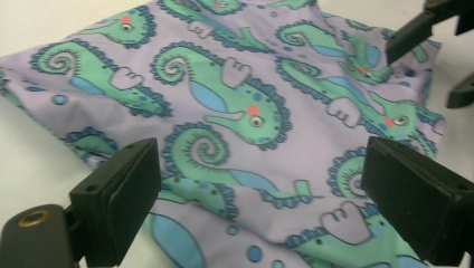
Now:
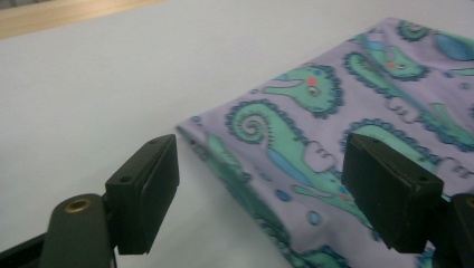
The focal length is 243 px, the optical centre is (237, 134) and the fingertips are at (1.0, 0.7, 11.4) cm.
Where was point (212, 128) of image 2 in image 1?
[13, 66]
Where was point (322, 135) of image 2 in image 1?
[133, 61]
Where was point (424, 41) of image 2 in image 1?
out of view
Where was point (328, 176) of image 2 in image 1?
[131, 91]
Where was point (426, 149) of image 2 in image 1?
[215, 55]
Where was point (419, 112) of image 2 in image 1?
[213, 28]
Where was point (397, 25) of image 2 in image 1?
out of view
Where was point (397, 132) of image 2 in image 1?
[196, 47]
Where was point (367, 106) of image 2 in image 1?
[174, 33]
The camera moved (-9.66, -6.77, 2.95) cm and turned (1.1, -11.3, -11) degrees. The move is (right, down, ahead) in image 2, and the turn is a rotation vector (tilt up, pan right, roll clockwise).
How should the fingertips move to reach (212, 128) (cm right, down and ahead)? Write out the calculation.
In image 1: (13, 66)
Lens distortion: small
Corrected for the turn = (13, 66) rotated by (-1.1, 11.3, 11) degrees = (103, 48)
Shift in x = 103 − 212 = -109 px
Pixels from centre = 103 − 237 = -134 px
Depth = (focal length × move right − pixels from centre × move ahead) ÷ shift = (243 × (-9.66) − (-134) × 2.95) ÷ (-109) = (-2347.38 − (-395.3)) ÷ (-109) = -1952.08 ÷ (-109) = 17.9 cm
Right of the camera = (x − centre x) × depth ÷ focal length = (212 − 237) × 17.9 ÷ 243 = -1.8 cm
Down from the camera = (y − centre y) × depth ÷ focal length = (128 − 134) × 17.9 ÷ 243 = -0.4 cm
Offset = (right, down, depth) − fingertips = (-1.8, -0.4, 17.9) − (1.0, 0.7, 11.4) = (-2.8, -1.1, 6.5) cm
Between the fingers? no
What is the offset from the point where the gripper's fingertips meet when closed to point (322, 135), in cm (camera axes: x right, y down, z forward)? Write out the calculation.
In image 1: (133, 61)
Lens distortion: small
Corrected for the turn = (133, 61) rotated by (-1.1, 11.3, 11) degrees = (200, 57)
Shift in x = 200 − 322 = -122 px
Pixels from centre = 200 − 237 = -37 px
Depth = (focal length × move right − pixels from centre × move ahead) ÷ shift = (243 × (-9.66) − (-37) × 2.95) ÷ (-122) = (-2347.38 − (-109.15)) ÷ (-122) = -2238.23 ÷ (-122) = 18.3 cm
Right of the camera = (x − centre x) × depth ÷ focal length = (322 − 237) × 18.3 ÷ 243 = 6.4 cm
Down from the camera = (y − centre y) × depth ÷ focal length = (135 − 134) × 18.3 ÷ 243 = 0.1 cm
Offset = (right, down, depth) − fingertips = (6.4, 0.1, 18.3) − (1.0, 0.7, 11.4) = (5.4, -0.6, 6.9) cm
Between the fingers? no
